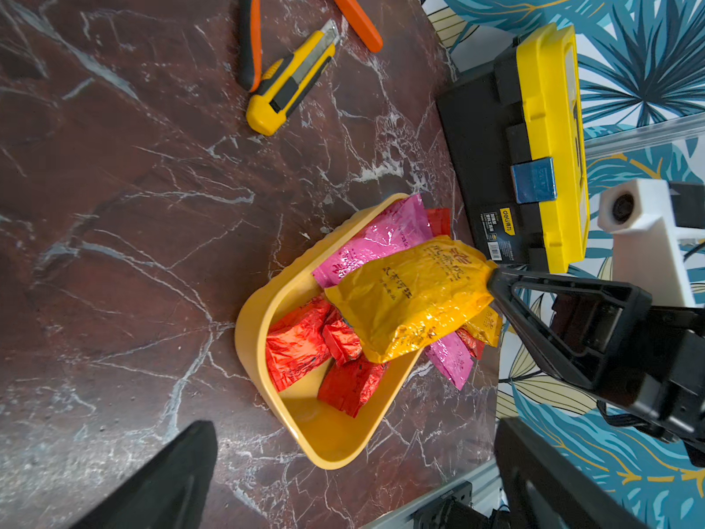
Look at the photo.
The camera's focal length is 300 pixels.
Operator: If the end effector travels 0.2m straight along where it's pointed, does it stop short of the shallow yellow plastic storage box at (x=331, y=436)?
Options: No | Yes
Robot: No
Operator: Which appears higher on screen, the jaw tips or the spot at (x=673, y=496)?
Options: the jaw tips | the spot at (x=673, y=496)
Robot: the jaw tips
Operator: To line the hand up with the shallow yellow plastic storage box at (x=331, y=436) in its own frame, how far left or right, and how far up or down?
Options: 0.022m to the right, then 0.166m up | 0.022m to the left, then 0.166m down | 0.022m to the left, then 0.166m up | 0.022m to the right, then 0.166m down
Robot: 0.022m to the left, then 0.166m down
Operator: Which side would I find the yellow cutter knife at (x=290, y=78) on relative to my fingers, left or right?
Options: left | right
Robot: left
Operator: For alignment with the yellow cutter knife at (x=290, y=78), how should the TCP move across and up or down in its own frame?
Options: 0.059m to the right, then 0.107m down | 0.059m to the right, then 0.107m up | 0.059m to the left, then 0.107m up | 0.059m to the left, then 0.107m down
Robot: 0.059m to the left, then 0.107m up
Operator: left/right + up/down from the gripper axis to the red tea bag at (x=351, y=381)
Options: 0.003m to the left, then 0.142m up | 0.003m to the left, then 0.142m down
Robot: 0.003m to the left, then 0.142m down
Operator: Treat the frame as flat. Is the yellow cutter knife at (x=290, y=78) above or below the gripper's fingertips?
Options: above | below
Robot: above
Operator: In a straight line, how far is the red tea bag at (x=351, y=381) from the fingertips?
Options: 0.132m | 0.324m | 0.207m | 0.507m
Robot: 0.207m
